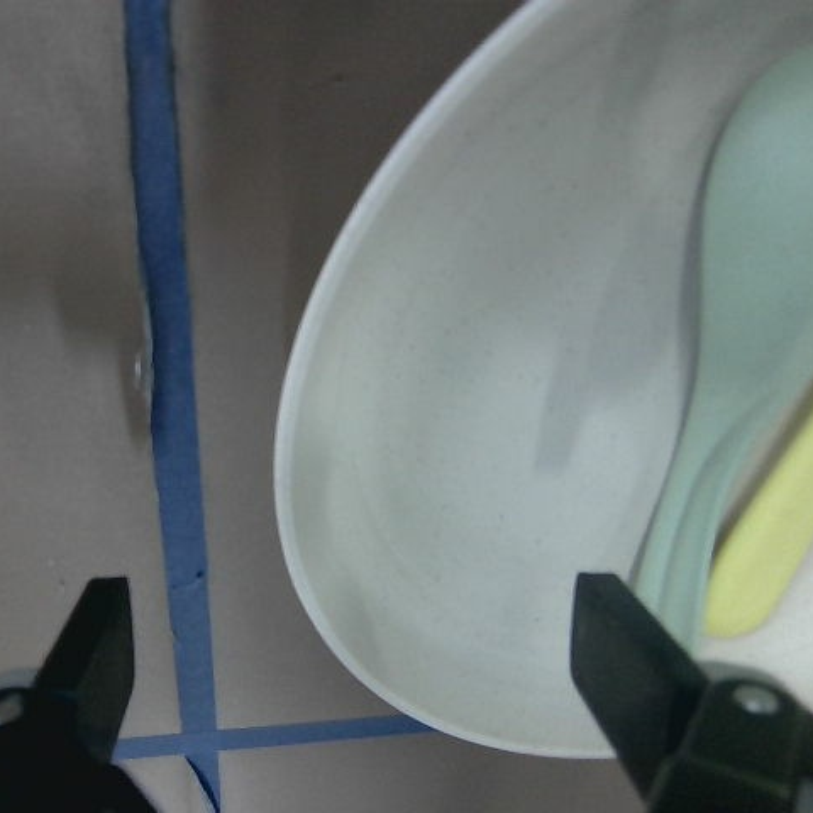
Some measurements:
1. Which direction, left or right, aligns the end effector with the spoon seen at (761, 287)? Format: JSON
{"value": "right"}
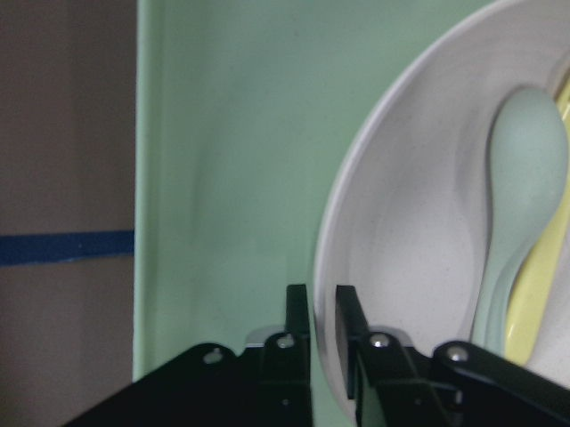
2. Which direction, left or right, aligns the end effector with the spoon seen at (529, 144)? Format: JSON
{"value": "right"}
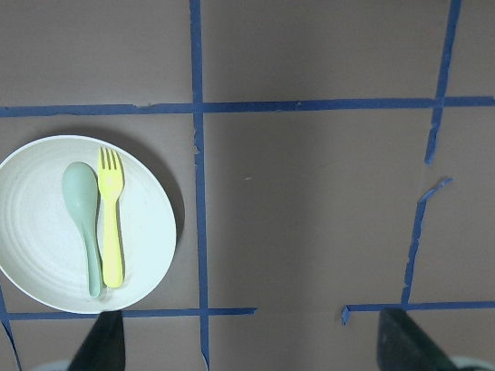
3. Which direction, left or right, aligns the end effector with the fork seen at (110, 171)? Format: JSON
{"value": "left"}
